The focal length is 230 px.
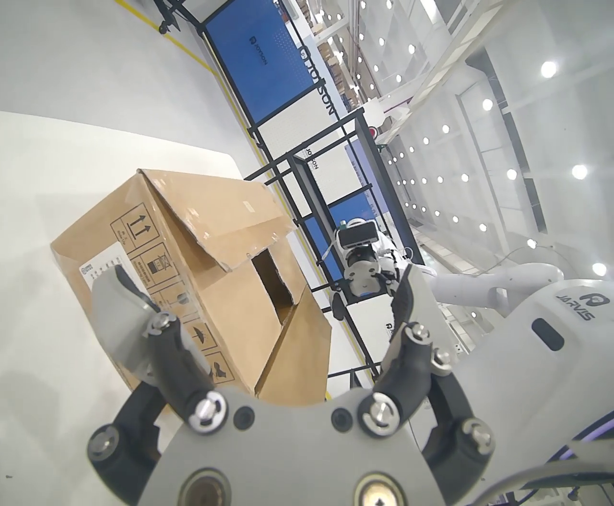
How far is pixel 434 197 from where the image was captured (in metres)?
5.80

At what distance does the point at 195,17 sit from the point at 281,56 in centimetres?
124.7

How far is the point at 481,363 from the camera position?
381 mm

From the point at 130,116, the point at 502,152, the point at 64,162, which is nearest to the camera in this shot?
the point at 64,162

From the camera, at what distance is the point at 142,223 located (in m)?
0.20

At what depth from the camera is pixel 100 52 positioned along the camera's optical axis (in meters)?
1.29

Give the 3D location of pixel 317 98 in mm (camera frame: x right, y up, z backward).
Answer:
(298, 1962, -2788)

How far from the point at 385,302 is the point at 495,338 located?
3167mm

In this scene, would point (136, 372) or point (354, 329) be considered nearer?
point (136, 372)

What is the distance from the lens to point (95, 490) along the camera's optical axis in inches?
7.45

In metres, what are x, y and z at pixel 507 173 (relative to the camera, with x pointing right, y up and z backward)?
(4.039, 1.587, -4.088)

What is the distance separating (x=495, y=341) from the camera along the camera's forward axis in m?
0.39

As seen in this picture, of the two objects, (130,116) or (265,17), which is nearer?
(130,116)

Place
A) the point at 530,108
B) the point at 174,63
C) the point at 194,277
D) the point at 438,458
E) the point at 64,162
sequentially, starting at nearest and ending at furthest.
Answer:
the point at 438,458
the point at 194,277
the point at 64,162
the point at 174,63
the point at 530,108

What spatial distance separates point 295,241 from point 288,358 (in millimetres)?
3021

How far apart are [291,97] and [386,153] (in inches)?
155.88

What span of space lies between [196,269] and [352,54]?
672.0 cm

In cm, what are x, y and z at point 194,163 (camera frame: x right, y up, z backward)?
(-25.1, 23.8, -57.4)

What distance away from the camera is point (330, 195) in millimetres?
3140

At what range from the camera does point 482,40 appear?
3256 millimetres

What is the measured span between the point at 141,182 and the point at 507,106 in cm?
561.4

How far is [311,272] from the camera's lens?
132.76 inches

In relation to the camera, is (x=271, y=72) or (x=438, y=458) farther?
(x=271, y=72)
